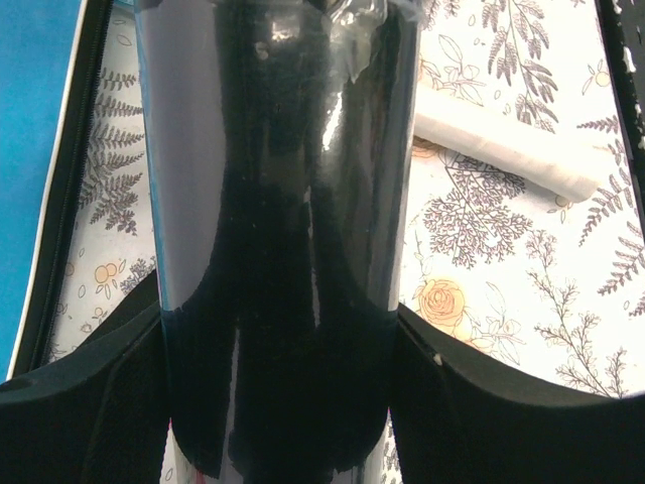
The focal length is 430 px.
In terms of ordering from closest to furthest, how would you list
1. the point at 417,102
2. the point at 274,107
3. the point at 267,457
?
the point at 274,107
the point at 267,457
the point at 417,102

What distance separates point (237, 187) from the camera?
0.272ft

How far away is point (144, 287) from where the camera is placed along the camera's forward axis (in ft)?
0.864

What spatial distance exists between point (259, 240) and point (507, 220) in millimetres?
212

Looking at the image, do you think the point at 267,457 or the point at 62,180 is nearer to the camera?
the point at 267,457

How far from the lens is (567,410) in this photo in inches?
1.89

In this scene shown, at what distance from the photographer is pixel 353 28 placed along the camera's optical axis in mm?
77

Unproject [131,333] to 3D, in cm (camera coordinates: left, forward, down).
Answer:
(4.6, 10.1, 2.2)

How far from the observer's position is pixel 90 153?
278 millimetres

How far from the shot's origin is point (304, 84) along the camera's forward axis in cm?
7.7

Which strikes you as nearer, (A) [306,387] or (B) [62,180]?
(A) [306,387]

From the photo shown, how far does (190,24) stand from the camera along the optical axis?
76mm

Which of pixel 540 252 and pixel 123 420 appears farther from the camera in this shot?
pixel 540 252

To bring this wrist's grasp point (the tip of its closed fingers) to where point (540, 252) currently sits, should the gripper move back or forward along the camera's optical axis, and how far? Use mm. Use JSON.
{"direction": "forward", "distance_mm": 110}

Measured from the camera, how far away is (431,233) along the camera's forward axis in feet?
0.860

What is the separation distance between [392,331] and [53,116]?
24.2cm

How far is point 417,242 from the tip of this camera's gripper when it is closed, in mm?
135

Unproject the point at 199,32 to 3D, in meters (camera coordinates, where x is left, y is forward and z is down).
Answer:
(0.022, 0.076, -0.037)

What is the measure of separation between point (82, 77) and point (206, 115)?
0.217 meters

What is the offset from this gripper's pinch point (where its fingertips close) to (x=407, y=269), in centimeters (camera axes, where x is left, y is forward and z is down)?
(-6.4, 11.3, -0.4)

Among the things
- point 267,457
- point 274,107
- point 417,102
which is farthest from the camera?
point 417,102

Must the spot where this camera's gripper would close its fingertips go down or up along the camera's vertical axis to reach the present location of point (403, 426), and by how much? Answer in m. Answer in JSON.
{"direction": "down", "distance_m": 0.026}

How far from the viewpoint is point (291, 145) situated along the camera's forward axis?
8.0cm

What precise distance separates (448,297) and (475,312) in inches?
0.66

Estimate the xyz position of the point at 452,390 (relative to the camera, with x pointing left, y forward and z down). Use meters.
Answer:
(-0.023, 0.080, 0.027)

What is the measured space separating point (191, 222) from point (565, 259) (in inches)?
9.31

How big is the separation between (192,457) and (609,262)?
24.8 cm
